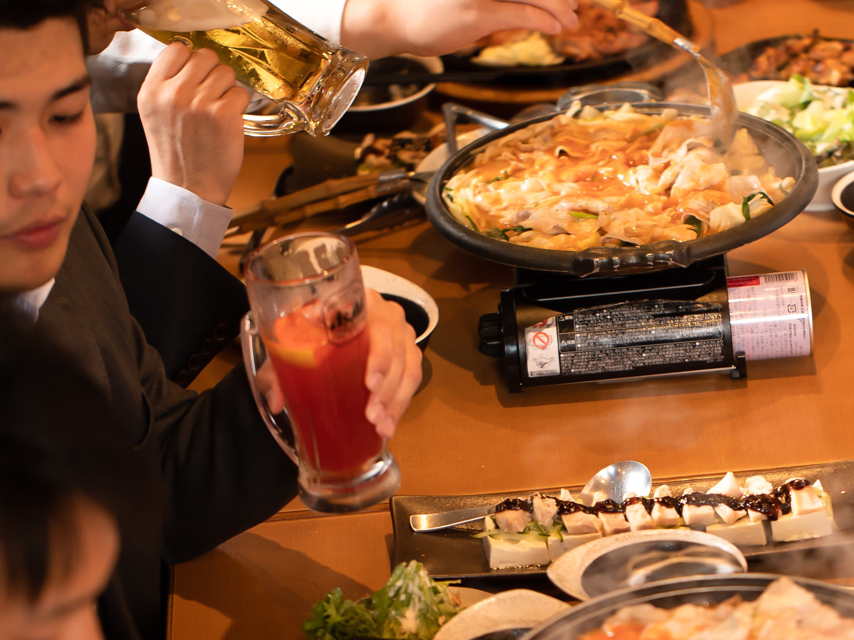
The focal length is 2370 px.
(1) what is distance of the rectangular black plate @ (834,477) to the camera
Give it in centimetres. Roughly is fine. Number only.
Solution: 153
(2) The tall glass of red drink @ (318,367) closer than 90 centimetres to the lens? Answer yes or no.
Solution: No
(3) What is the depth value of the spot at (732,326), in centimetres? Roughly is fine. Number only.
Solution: 166
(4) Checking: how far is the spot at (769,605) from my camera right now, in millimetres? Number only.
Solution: 1326
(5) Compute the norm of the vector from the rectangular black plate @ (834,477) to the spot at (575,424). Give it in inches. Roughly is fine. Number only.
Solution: 8
